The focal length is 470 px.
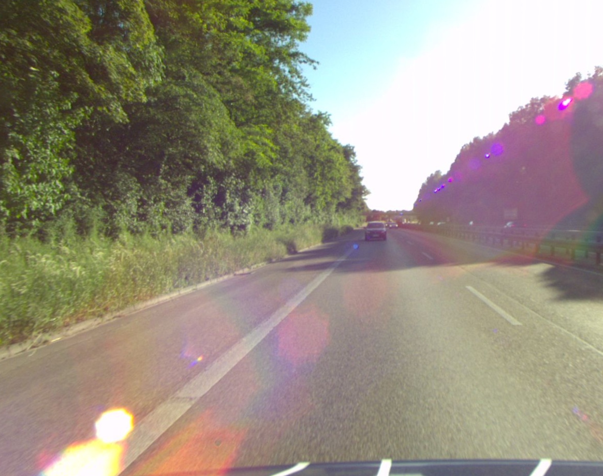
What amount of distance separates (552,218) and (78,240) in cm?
6279

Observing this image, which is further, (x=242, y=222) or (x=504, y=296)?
(x=242, y=222)

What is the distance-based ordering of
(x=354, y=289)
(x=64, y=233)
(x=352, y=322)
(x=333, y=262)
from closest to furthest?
(x=352, y=322) → (x=354, y=289) → (x=64, y=233) → (x=333, y=262)

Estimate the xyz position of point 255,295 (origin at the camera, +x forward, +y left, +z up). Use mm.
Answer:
(11338, 932, -1324)

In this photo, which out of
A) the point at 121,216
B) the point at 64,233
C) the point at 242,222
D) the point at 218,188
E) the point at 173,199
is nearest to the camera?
the point at 64,233

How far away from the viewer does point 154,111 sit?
15762mm

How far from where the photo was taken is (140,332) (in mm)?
8212

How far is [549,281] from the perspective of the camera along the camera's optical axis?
1071 centimetres

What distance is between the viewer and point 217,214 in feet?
86.2

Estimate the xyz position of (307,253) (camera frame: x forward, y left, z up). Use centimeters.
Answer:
(2558, -58, -83)

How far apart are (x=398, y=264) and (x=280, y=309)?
8415mm

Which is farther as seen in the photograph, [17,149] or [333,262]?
[333,262]

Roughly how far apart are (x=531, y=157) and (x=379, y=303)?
6219 cm

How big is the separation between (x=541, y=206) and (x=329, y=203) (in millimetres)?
32804

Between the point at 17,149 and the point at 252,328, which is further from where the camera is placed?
the point at 17,149

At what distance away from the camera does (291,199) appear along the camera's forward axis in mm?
41016

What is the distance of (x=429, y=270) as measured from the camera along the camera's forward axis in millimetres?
14529

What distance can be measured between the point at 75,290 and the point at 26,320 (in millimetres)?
1567

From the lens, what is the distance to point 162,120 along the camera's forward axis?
17981 mm

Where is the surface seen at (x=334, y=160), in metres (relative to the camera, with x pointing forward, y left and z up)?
(57.92, -4.56, 9.55)

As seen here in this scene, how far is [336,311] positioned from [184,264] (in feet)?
17.7

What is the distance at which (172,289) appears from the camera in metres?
11.9

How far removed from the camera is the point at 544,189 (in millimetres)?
61593
